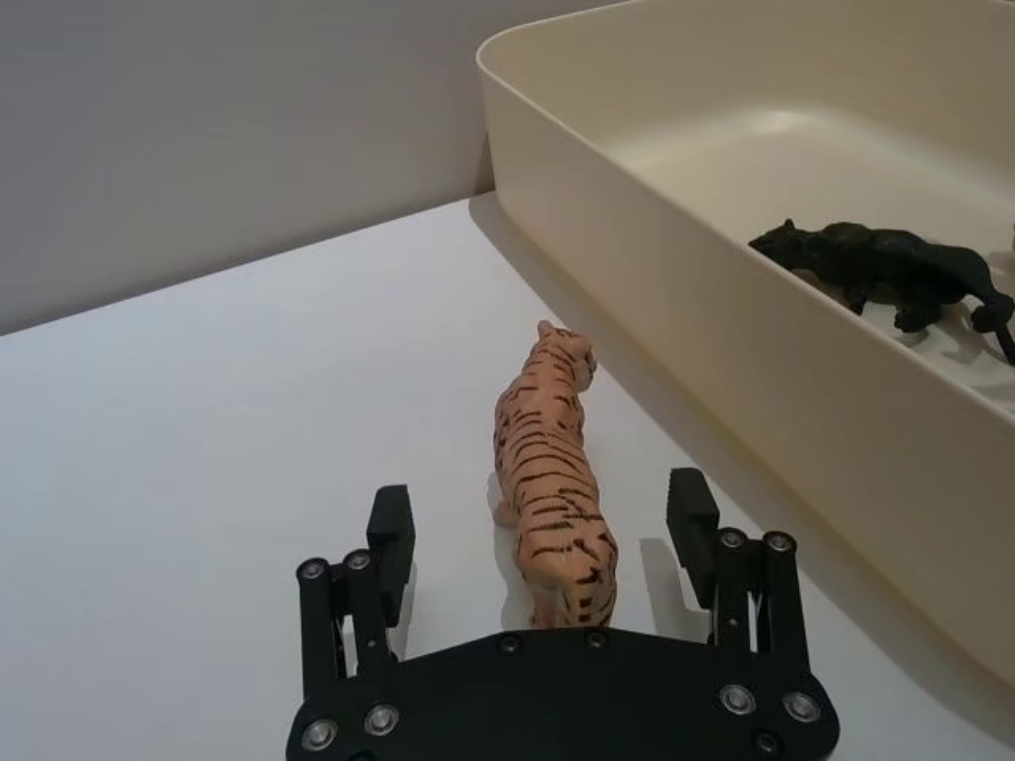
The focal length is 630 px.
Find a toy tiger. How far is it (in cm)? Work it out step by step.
Location: (549, 478)
Endpoints: (496, 482), (592, 471)
Apparent size = sqrt((592 - 496)^2 + (482 - 471)^2) = 97 px
Physical size: about 2.4 cm
Distance = focal length * physical size / apparent size = 630 * 2.4 / 97 = 15.6 cm
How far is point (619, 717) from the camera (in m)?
0.102
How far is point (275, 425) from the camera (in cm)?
21.3
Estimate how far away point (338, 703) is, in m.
0.105
